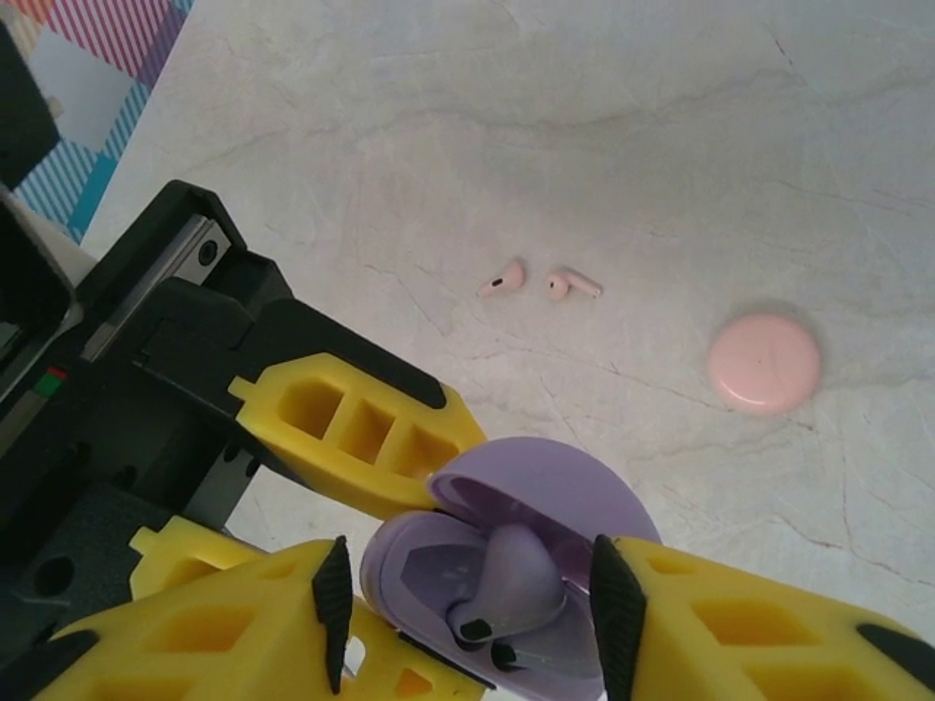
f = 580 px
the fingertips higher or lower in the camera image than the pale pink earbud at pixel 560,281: lower
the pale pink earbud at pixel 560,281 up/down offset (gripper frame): 3.7 cm down
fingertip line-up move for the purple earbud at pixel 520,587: 0.8 cm right and 0.2 cm down
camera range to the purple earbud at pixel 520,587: 9.2 cm
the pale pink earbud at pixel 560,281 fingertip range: 25.6 cm
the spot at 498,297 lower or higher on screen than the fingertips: higher
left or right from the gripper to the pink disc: right
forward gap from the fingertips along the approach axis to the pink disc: 17.3 cm
